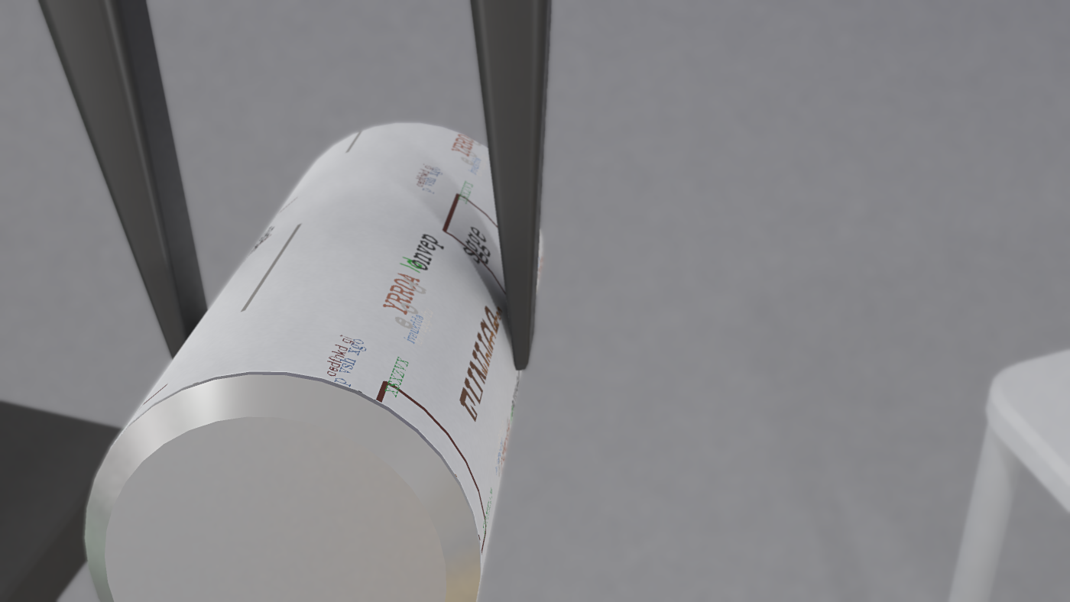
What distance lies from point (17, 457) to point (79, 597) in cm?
100.9

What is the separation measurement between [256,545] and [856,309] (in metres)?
1.786

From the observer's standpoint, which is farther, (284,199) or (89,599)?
(284,199)

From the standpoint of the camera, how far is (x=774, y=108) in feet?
7.651

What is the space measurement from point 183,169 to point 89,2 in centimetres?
200.6

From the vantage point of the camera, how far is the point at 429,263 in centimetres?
25.4

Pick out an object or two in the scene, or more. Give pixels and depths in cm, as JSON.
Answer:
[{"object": "can", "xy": [330, 399], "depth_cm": 20.3}]

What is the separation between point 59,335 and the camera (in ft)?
6.252

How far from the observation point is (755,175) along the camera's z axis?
7.177 ft

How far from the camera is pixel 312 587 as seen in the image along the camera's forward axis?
0.689ft

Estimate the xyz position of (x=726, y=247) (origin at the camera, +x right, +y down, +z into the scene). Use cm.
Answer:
(24.3, -6.9, 205.1)

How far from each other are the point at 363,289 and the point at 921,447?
1582 millimetres

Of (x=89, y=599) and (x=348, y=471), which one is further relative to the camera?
(x=89, y=599)

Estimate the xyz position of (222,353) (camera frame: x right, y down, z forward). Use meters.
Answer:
(-0.041, 0.007, 0.214)

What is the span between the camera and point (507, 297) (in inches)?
10.16

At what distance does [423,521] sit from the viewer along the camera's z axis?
20.5 centimetres

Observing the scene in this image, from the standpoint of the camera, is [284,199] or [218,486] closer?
[218,486]

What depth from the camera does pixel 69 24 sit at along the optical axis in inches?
9.68
